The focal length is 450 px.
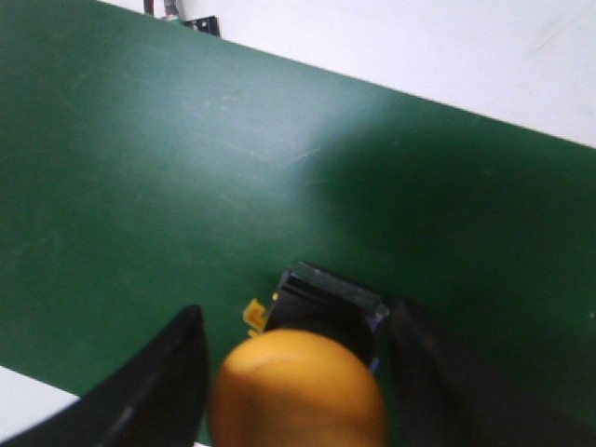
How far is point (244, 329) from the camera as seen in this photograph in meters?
0.170

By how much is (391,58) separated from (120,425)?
196mm

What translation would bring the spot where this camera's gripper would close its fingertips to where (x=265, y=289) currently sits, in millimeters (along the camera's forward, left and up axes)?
(50, 14, 4)

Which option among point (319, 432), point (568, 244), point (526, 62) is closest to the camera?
point (319, 432)

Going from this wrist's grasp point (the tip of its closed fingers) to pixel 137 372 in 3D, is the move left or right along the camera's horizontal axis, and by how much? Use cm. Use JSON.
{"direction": "left", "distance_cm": 3.0}

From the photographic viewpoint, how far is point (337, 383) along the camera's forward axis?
0.093 meters

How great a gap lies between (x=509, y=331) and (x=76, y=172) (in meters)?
0.167

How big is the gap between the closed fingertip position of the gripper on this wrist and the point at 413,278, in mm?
58

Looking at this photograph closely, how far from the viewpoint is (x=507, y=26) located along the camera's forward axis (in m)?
0.212

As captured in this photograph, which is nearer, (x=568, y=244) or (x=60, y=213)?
(x=568, y=244)

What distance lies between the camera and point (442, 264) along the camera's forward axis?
0.158 m

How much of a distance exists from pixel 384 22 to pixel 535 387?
0.167 m

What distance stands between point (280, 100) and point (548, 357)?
127 millimetres

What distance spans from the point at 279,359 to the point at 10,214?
0.140 meters

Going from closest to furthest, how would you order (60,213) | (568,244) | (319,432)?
(319,432) → (568,244) → (60,213)

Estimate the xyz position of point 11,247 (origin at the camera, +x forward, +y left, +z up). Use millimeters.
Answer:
(180, 113, -13)

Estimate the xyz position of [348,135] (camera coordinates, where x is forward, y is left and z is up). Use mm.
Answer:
(159, -17, 27)

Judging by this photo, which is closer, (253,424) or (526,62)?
(253,424)

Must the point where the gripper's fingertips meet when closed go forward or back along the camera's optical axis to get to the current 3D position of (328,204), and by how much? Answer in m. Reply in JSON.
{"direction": "forward", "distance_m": 0.045}

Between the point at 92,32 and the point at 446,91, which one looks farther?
the point at 446,91

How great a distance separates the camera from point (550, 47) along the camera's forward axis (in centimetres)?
21.0

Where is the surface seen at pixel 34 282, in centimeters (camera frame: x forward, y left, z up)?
(17.9, 10.4, -2.7)

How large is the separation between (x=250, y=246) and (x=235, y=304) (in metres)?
0.023

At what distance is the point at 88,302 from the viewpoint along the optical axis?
0.581 ft

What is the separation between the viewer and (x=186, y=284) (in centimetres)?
17.1

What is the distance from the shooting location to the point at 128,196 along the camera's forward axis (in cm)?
17.2

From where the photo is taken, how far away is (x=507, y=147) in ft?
0.498
